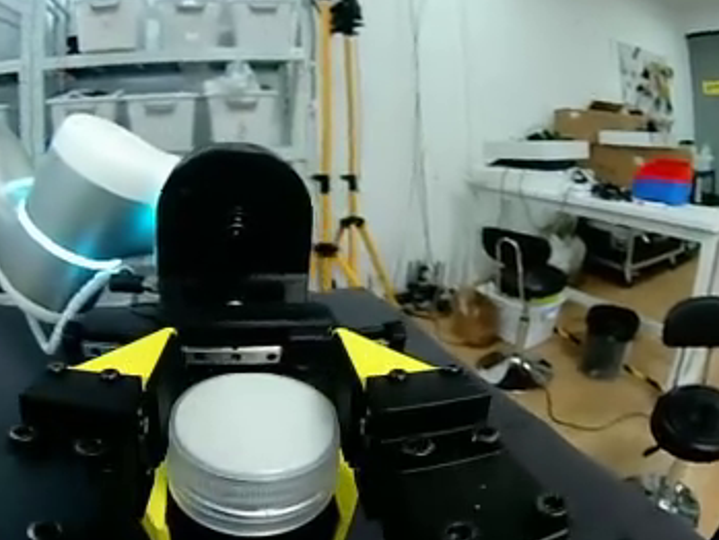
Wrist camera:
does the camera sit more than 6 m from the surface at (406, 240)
No
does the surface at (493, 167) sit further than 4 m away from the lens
No
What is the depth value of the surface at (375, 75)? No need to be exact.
Maybe 2.3 m.
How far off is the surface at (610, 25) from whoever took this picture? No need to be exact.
I'd say 3.0 m.
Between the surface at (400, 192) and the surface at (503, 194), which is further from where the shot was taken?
The surface at (400, 192).
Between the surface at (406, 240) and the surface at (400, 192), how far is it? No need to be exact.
About 0.3 m apart.
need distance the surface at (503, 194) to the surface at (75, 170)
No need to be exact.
It comes to 2.1 m.
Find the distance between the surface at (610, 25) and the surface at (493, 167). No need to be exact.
Around 2.4 m, point to point.
